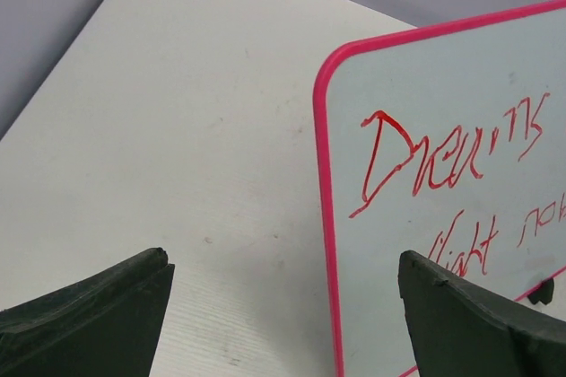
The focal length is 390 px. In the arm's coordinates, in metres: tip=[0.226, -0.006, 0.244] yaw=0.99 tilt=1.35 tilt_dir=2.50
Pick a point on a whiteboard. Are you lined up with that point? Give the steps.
Whiteboard: at (483, 113)
Where the gripper would land if lowered straight down: (225, 343)
Offset right in the picture: about 0.146 m
Offset up in the picture: about 0.131 m
Picture right, in the arm's axes = (cos(yaw), sin(yaw)) = (cos(0.99), sin(0.99)) = (0.549, 0.836)
Picture up, in the arm's axes = (-sin(yaw), cos(yaw)) = (-0.836, 0.549)
Move = offset right * picture right + offset up * picture up = 0.146 * (0.549, 0.836) + 0.131 * (-0.836, 0.549) = (-0.029, 0.194) m
Target = tip + move = (0.226, -0.006) + (-0.029, 0.194) = (0.197, 0.188) m
Distance to move = sqrt((-0.029)^2 + 0.194^2) = 0.196 m
Lined up (within 0.02 m)? 0.196 >= 0.02, so no
